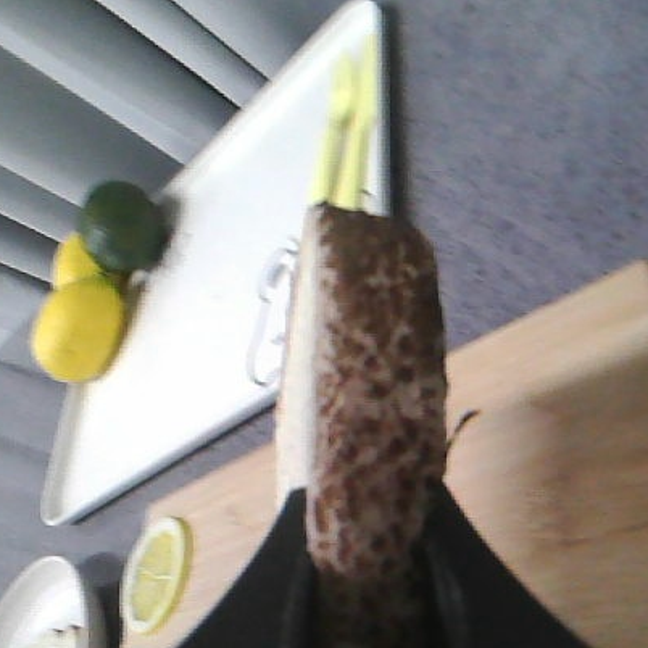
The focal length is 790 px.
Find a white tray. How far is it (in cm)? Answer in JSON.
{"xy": [179, 386], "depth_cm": 52.0}
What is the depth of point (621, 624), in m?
0.213
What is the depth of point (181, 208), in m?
0.653
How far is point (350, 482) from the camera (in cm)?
9.1
